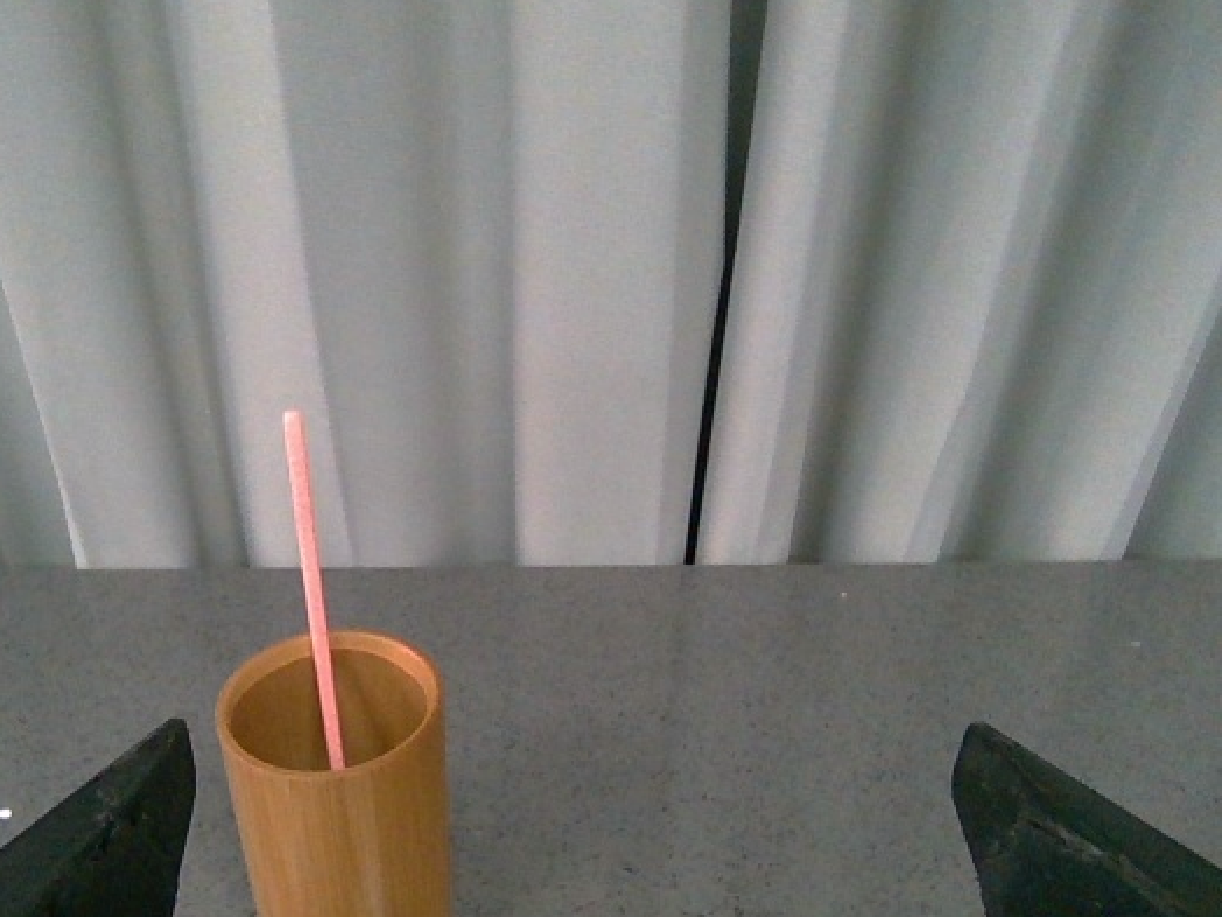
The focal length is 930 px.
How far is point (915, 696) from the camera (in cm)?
53.2
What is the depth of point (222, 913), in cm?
40.7
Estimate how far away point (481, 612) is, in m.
0.61
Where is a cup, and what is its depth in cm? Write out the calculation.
Location: (346, 848)
Opposite edges: (236, 823), (445, 813)
Apparent size = √((445 - 236)² + (823 - 813)²) = 209 px
Actual size ≈ 7.5 cm
Depth = focal length · actual size / apparent size = 930 · 7.5 / 209 = 33.4 cm
